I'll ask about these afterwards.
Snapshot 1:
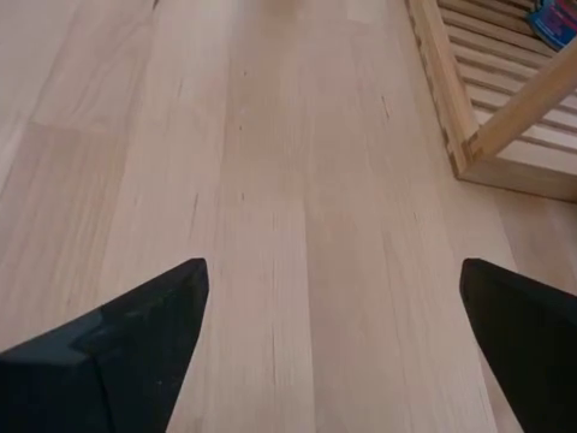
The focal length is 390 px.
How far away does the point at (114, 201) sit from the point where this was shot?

7.2 inches

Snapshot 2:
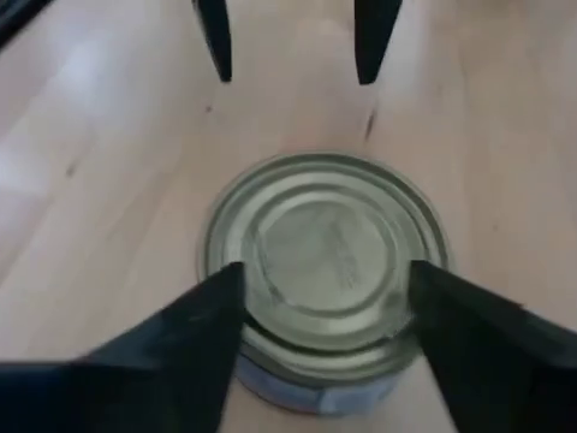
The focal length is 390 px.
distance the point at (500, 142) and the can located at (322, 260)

5.7 inches

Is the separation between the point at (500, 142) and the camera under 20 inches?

yes

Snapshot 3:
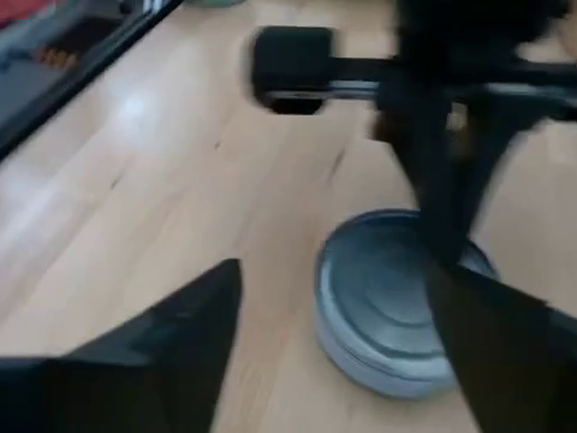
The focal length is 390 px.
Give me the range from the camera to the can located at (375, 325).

6.6 inches

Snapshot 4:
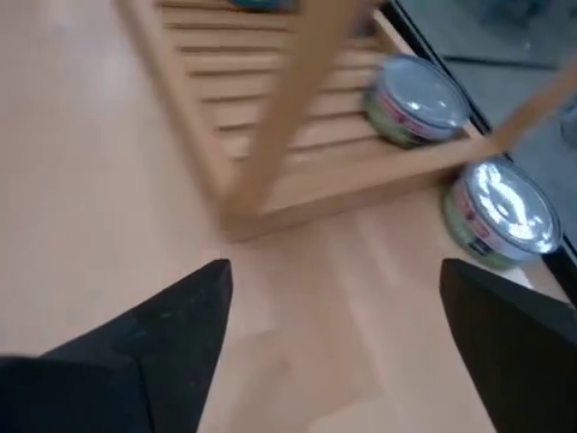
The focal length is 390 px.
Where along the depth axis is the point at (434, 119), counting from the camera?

12.1 inches

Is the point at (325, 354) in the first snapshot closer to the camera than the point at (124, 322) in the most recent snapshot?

no

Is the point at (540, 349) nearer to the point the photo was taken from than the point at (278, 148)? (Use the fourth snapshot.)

yes

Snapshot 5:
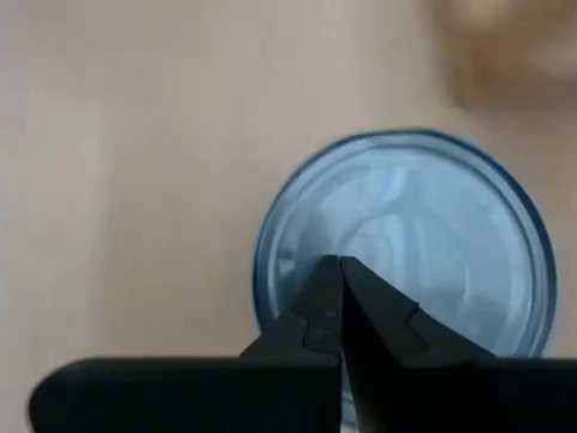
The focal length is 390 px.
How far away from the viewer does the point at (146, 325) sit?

4.7 inches

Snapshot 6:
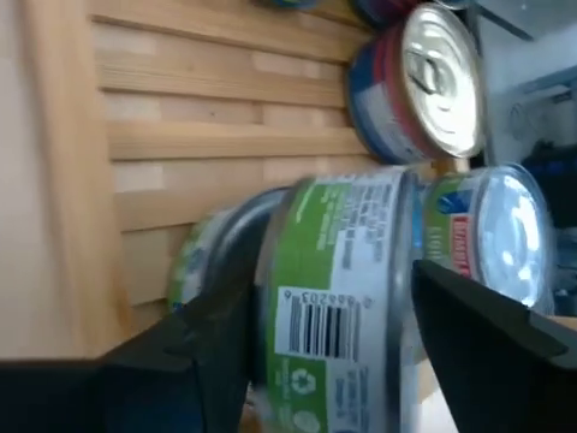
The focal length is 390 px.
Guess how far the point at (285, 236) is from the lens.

3.7 inches

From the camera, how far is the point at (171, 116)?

6.4 inches

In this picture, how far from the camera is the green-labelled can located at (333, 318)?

3.3 inches

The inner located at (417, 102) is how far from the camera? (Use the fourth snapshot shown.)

12.2 inches

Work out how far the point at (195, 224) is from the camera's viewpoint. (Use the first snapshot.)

7.5 inches

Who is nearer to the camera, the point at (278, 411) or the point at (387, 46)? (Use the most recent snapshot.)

the point at (278, 411)

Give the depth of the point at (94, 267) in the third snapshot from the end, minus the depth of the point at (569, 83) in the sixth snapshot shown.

-84.1 inches

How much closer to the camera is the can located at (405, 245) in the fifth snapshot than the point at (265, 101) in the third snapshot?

2.4 inches

